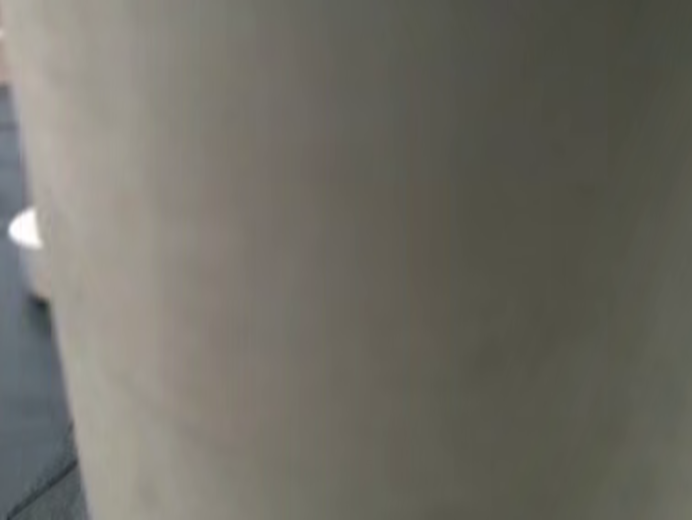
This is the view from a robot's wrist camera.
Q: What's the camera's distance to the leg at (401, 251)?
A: 43 mm
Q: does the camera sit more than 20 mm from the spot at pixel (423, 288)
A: Yes
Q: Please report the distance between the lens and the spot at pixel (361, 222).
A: 42 mm
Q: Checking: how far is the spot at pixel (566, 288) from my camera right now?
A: 45 mm
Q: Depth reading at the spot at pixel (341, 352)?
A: 46 mm
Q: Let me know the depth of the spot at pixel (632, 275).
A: 45 mm
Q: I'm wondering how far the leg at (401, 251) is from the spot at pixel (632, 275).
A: 14 mm
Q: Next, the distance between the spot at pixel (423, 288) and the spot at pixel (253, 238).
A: 10 mm
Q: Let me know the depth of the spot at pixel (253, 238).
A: 44 mm
